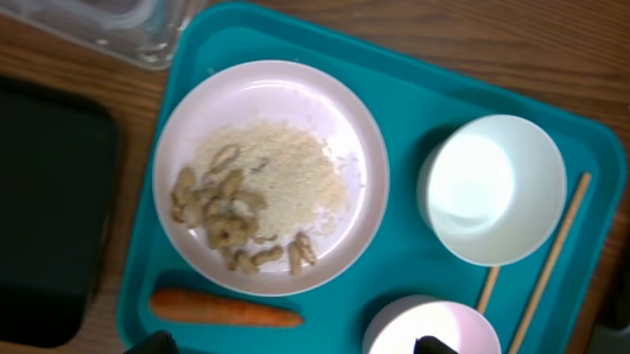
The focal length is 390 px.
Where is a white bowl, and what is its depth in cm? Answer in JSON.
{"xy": [491, 184], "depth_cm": 34.7}
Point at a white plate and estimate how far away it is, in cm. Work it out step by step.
Position in the image: (269, 90)
Edges: (153, 178), (388, 178)
Span in the image = 388 - 153 = 235 px
Real span ~ 18.7 cm
Distance from the camera = focal length * real span / span in the image = 390 * 18.7 / 235 = 31.0 cm
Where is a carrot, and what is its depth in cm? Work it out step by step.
Position in the image: (180, 304)
Edges: (150, 301), (301, 322)
Span in the image = sqrt((301 - 150)**2 + (322 - 301)**2) = 152 px
Real span ~ 12.6 cm
Distance from the camera = focal length * real span / span in the image = 390 * 12.6 / 152 = 32.3 cm
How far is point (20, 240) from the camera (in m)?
0.305
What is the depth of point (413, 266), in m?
0.352
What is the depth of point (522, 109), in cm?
33.5
